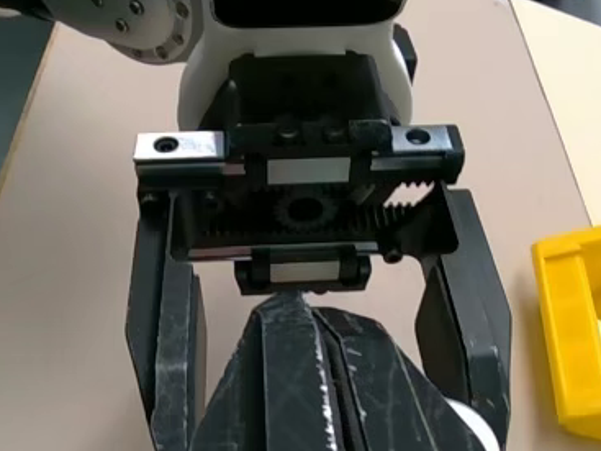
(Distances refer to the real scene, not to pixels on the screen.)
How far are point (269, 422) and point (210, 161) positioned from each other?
0.266 feet

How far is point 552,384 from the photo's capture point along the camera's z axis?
0.350 meters

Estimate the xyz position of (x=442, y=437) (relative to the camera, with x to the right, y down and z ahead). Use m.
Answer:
(0.015, 0.022, 0.065)

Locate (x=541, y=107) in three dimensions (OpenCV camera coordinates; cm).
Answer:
(19.3, -9.4, 53.9)

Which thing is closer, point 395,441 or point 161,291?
point 395,441

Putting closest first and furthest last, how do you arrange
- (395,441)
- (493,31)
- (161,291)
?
(395,441) → (161,291) → (493,31)

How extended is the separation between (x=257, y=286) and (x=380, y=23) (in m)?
0.069

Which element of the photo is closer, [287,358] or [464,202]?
[287,358]

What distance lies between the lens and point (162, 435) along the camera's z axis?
0.110 meters

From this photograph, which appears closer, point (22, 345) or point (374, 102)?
point (374, 102)

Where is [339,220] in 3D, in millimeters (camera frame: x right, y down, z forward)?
(9, -1, 154)

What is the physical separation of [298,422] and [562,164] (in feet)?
1.565

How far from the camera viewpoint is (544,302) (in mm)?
353

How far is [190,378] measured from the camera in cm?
11.8

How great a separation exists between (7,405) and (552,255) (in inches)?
11.30

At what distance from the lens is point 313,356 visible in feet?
0.237

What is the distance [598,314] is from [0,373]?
336mm

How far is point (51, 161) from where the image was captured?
1.071 ft

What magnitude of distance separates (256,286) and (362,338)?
0.296 feet

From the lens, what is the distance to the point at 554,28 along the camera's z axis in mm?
647

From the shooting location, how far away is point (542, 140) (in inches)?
19.95

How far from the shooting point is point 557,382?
0.324 m

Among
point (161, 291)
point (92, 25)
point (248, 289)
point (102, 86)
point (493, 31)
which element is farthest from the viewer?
point (493, 31)
